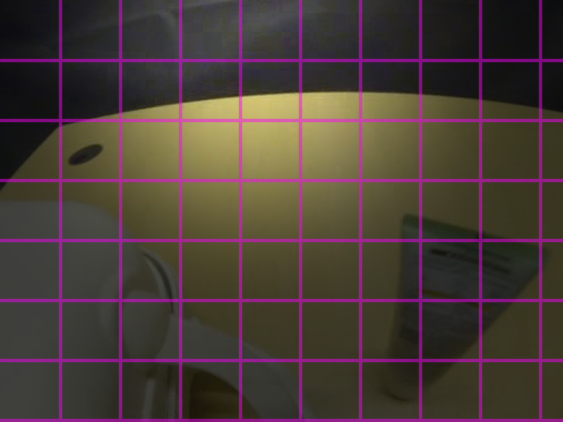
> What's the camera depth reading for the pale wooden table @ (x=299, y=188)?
0.445 metres.
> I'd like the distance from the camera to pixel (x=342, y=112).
0.603 metres.
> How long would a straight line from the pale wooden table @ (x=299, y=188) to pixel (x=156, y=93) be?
0.609 metres.
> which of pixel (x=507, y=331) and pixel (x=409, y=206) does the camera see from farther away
Pixel (x=409, y=206).
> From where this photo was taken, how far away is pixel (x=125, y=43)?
0.793 metres.
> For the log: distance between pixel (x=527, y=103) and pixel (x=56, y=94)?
1.202 metres.
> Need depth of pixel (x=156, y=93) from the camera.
0.862 metres.
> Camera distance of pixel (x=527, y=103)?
0.753 metres.
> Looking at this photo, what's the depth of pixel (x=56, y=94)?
0.887 metres.
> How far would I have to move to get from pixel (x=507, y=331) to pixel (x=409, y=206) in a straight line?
0.191 metres.
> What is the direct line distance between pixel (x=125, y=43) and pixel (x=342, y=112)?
0.585 metres.
